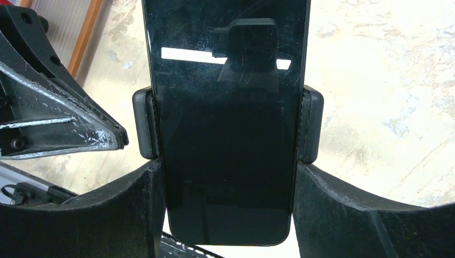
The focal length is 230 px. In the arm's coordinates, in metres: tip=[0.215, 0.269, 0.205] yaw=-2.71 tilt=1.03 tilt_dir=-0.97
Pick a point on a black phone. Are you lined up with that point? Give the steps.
Black phone: pixel (220, 104)
Going straight down, the gripper lands at: (229, 156)
Error right in the image: about 0.008 m, ignoring height (the point only appears left of the landing spot because of the viewpoint)
Error up in the image: about 0.024 m
Image right, in the arm's axes = (cos(yaw), sin(yaw)) = (cos(-2.71), sin(-2.71)) = (-0.908, -0.418)
Image up, in the arm's axes = (-sin(yaw), cos(yaw)) = (0.418, -0.908)
Move = error right * image right + error up * image up = 0.008 * (-0.908, -0.418) + 0.024 * (0.418, -0.908) = (0.003, -0.025) m
Goal = tip + move = (0.215, 0.269) + (0.003, -0.025) = (0.218, 0.244) m
Length of the move = sqrt(0.003^2 + (-0.025)^2) = 0.025 m
Lined up (within 0.02 m)? 0.025 >= 0.02, so no
